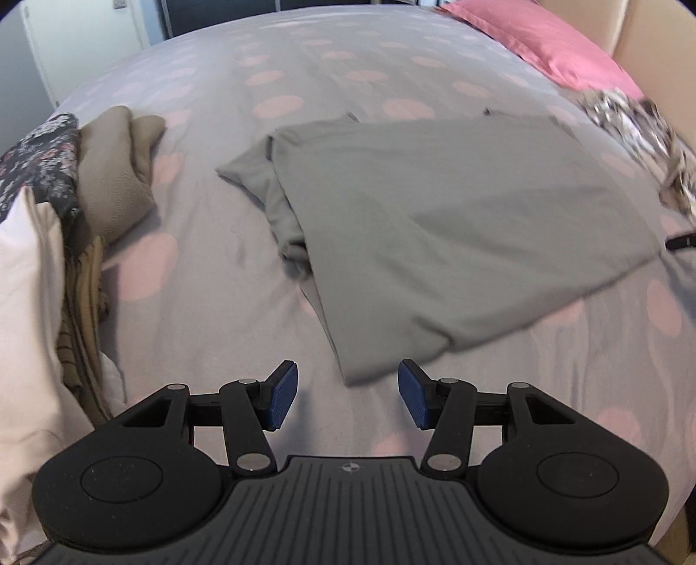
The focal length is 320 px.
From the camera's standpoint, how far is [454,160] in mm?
320

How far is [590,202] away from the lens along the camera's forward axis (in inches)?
11.83

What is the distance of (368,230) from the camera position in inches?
9.75

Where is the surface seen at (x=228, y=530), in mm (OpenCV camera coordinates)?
(-20, 40, 40)

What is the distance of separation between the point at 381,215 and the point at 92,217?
257 millimetres

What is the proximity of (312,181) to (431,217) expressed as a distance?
0.360 ft

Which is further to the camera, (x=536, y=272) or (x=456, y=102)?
(x=456, y=102)

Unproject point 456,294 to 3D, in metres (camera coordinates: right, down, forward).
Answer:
(0.079, 0.004, 0.230)

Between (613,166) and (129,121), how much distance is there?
0.711 metres

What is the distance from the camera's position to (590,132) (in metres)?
0.421

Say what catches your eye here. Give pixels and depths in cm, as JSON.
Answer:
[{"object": "bed", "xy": [207, 329], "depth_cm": 21.2}]

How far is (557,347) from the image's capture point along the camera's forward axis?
207mm

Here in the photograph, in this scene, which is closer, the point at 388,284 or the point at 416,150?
the point at 388,284

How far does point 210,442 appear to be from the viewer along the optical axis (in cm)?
17.1

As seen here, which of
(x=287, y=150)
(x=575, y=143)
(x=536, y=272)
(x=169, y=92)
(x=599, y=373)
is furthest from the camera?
(x=169, y=92)

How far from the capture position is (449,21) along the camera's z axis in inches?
34.57

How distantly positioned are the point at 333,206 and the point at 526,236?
17.6 cm

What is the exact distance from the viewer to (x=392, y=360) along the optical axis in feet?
0.665
